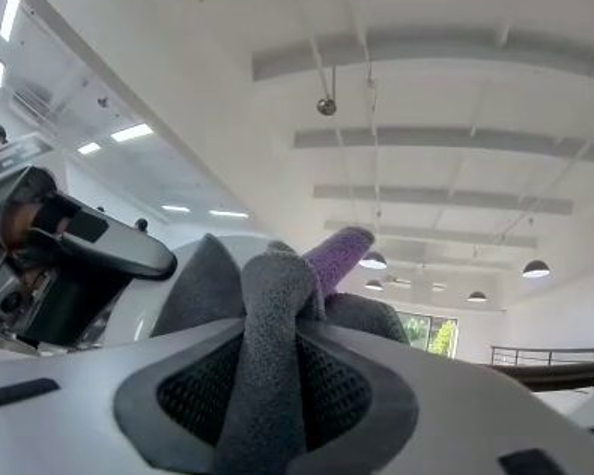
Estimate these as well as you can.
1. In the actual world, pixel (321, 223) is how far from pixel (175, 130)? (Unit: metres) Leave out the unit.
4.753
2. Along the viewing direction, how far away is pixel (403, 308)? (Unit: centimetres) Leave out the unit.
672.2
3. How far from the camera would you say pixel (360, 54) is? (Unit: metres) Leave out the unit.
1.950
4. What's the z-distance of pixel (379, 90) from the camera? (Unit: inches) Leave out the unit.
97.9
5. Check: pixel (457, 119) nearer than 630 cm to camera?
yes
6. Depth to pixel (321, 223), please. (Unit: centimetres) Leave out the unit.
609.3
